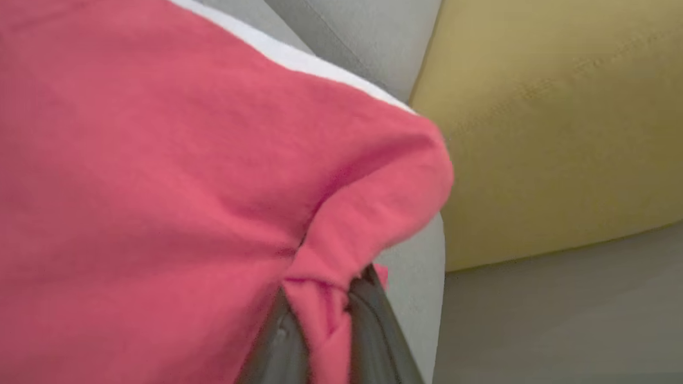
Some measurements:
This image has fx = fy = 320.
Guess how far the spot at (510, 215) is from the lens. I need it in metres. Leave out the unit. 0.477
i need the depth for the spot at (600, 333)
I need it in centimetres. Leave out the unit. 42.6
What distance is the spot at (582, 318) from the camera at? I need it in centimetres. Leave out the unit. 45.3
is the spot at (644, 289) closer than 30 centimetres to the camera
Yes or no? No.
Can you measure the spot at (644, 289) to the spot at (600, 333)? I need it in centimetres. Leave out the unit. 8.3
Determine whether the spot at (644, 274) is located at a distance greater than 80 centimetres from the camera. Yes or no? No.
